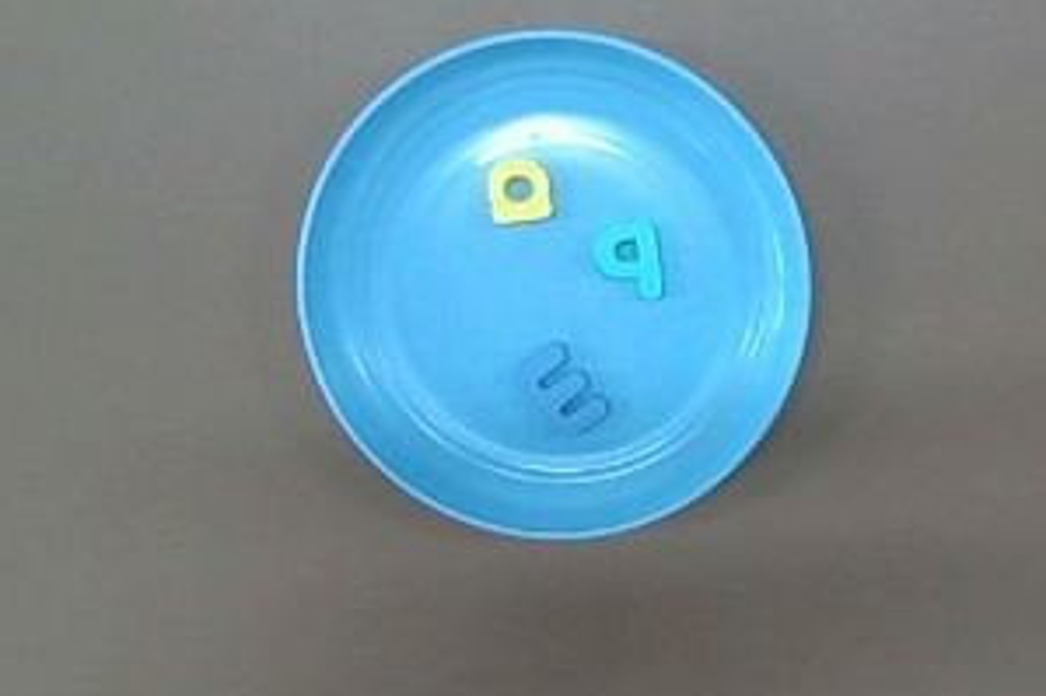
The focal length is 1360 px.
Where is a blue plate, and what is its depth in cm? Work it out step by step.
Position in the image: (557, 243)
Opposite edges: (299, 285), (809, 285)
Span in pixels = 809 − 299 = 510 px
Actual span ≈ 19.7 cm
Distance = focal length × actual span / span in pixels = 1360 × 19.7 / 510 = 52.5 cm
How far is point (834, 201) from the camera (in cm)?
54.1
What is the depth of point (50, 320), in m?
0.55
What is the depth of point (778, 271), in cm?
52.7
